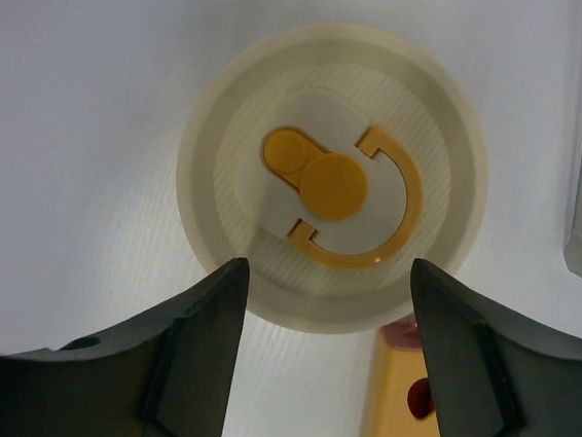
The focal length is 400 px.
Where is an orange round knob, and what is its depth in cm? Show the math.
Position in the image: (331, 186)
Endpoints: (302, 199), (364, 174)
Size in pixels = √((364 − 302)² + (199 − 174)²) = 67 px
Physical size ≈ 2.4 cm
Distance = focal length × physical size ÷ size in pixels = 400 × 2.4 ÷ 67 = 14.3 cm
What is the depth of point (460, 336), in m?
0.095
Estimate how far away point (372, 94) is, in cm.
14.6
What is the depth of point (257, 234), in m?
0.151
